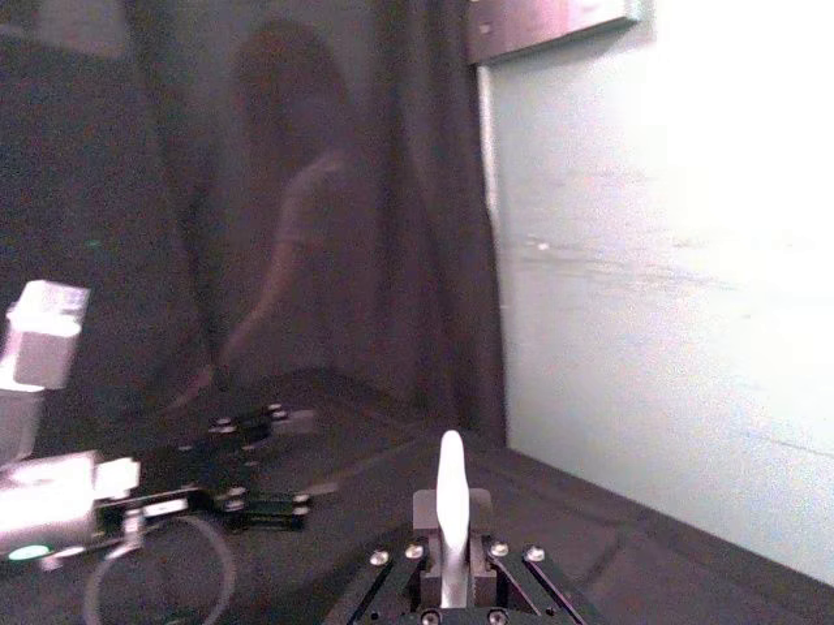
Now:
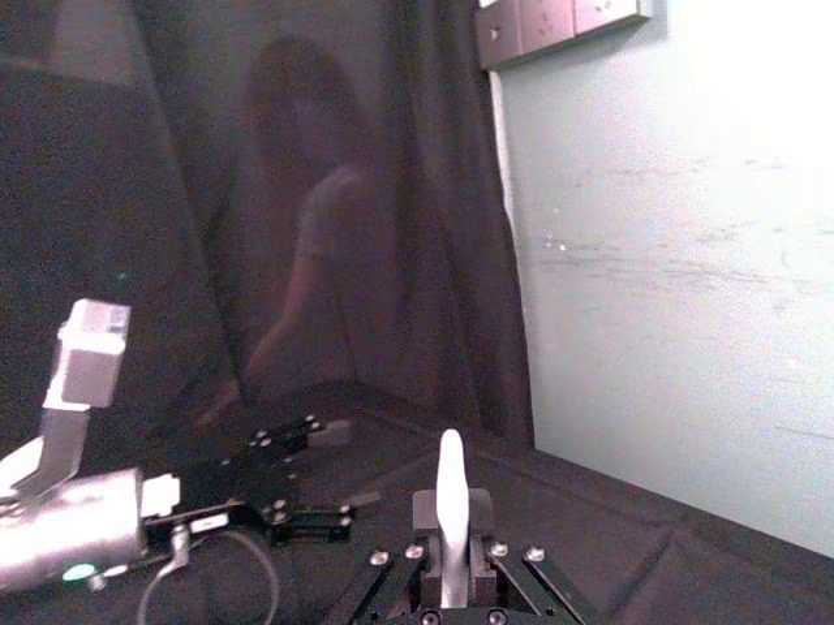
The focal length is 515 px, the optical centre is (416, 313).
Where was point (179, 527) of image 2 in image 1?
[133, 511]
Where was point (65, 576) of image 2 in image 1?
[12, 556]
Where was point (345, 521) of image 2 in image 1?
[302, 510]
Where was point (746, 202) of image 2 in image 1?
[722, 210]
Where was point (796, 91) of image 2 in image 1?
[775, 104]
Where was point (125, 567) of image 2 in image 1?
[80, 548]
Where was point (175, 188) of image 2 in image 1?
[154, 168]
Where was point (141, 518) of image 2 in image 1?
[95, 501]
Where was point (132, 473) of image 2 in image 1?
[88, 455]
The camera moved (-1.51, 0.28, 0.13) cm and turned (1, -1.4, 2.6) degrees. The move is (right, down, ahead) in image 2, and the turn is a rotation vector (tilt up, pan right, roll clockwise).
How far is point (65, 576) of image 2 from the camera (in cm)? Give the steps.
Match in image 1: (12, 556)
Lens distortion: small
Corrected for the turn = (12, 556) rotated by (-1, 1.4, -2.6) degrees = (40, 580)
Shift in x = 40 - 65 = -25 px
Pixels from centre = 40 - 416 = -376 px
Depth = (focal length × move right - pixels from centre × move ahead) / shift = (515 × (-1.51) - (-376) × 0.13) / (-25) = (-777.65 - (-48.88)) / (-25) = -728.77 / (-25) = 29.2 cm
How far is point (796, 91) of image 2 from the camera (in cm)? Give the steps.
Match in image 1: (775, 104)
Lens distortion: small
Corrected for the turn = (775, 104) rotated by (-1, 1.4, -2.6) degrees = (781, 94)
Shift in x = 781 - 796 = -15 px
Pixels from centre = 781 - 416 = 365 px
Depth = (focal length × move right - pixels from centre × move ahead) / shift = (515 × (-1.51) - 365 × 0.13) / (-15) = (-777.65 - 47.45) / (-15) = -825.1 / (-15) = 55.0 cm
